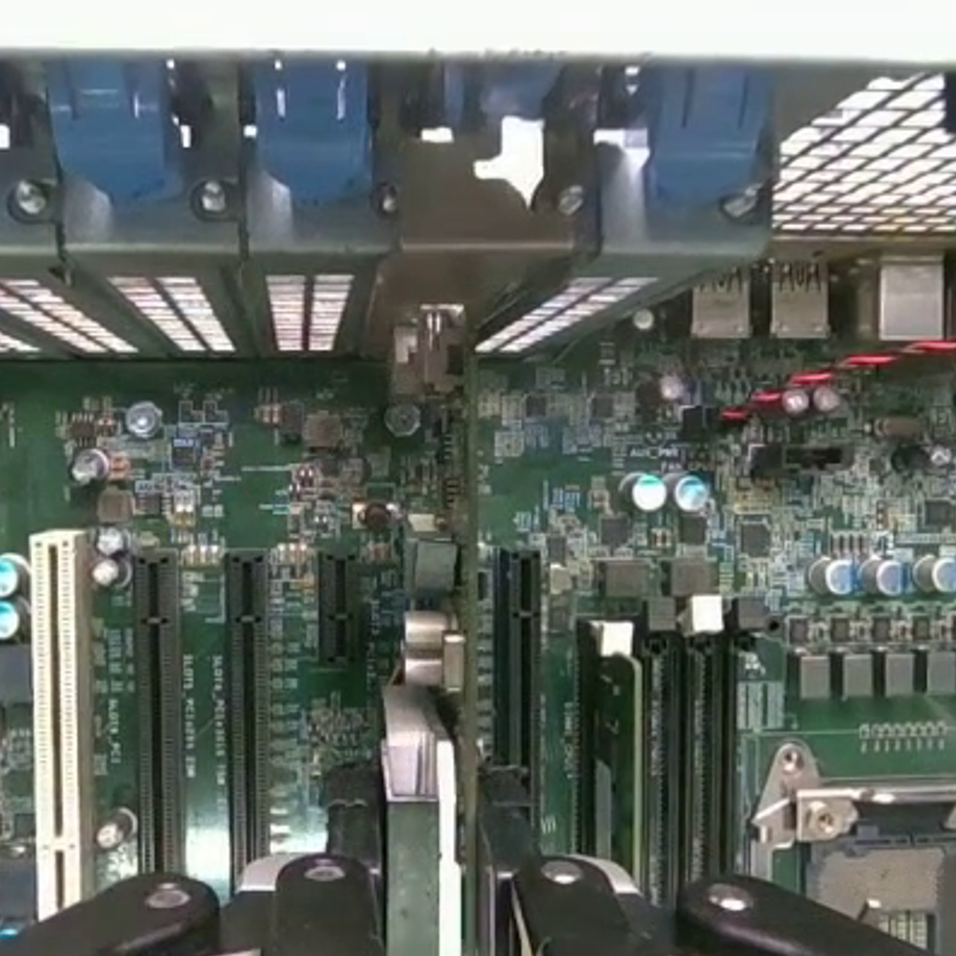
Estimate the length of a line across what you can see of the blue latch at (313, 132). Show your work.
Actual size ≈ 1.1 cm
Opposite edges: (260, 136), (370, 128)
Size in pixels = √((370 − 260)² + (136 − 128)²) = 110 px
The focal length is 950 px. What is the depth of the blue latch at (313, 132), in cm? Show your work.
Depth = focal length × actual size / size in pixels = 950 × 1.1 / 110 = 9.5 cm
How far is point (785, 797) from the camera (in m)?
0.224
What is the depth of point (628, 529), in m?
0.221
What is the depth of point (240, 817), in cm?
21.6
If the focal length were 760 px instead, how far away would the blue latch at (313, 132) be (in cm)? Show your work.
Depth = focal length × actual size / size in pixels = 760 × 1.1 / 110 = 7.6 cm
